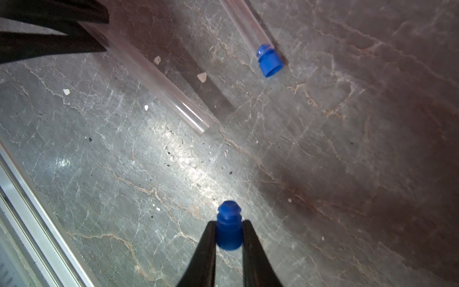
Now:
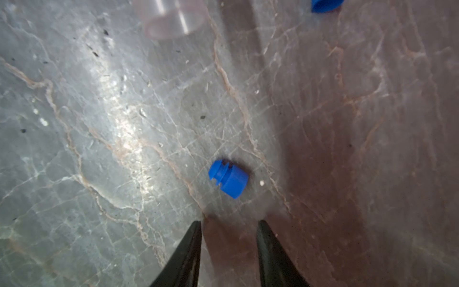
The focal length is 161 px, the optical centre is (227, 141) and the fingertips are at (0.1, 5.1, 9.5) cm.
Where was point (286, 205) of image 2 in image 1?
[319, 211]
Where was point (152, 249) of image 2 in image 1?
[234, 269]
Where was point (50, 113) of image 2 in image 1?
[159, 203]
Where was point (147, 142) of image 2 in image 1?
[207, 200]
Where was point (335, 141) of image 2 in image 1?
[335, 146]
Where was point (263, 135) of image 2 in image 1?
[274, 167]
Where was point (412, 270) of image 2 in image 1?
out of view
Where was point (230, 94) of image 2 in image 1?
[240, 152]
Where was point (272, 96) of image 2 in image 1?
[268, 139]
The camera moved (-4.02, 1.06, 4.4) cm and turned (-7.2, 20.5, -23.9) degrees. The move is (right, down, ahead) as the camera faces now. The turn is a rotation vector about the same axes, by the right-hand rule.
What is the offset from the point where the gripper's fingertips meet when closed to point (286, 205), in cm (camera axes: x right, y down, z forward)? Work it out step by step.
Same point in image 1: (319, 211)
Lens distortion: small
With the camera's turn undone = (319, 211) rotated by (7.2, -20.5, 23.9) degrees = (226, 199)
Parallax in x = 226 - 286 = -60 px
Pixels from centre = 226 - 227 = -1 px
Depth = (focal length × move right - pixels from centre × move ahead) / parallax = (161 × (-4.02) - (-1) × 4.4) / (-60) = (-647.22 - (-4.4)) / (-60) = -642.82 / (-60) = 10.7 cm
Right of the camera ≈ 4.0 cm
Down from the camera ≈ 4.0 cm
Offset = (right, down, depth) - fingertips = (4.0, 4.0, 10.7) - (0.1, 5.1, 9.5) = (3.9, -1.1, 1.2) cm
Between the fingers? no
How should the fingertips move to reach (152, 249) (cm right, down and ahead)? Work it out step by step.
Same point in image 1: (234, 269)
Lens distortion: small, but non-square pixels can throw off triangulation
Depth ≈ 10.4 cm
Right of the camera ≈ -4.8 cm
Down from the camera ≈ 6.5 cm
Offset = (right, down, depth) - fingertips = (-4.8, 6.5, 10.4) - (0.1, 5.1, 9.5) = (-4.9, 1.4, 0.9) cm
Between the fingers? maybe
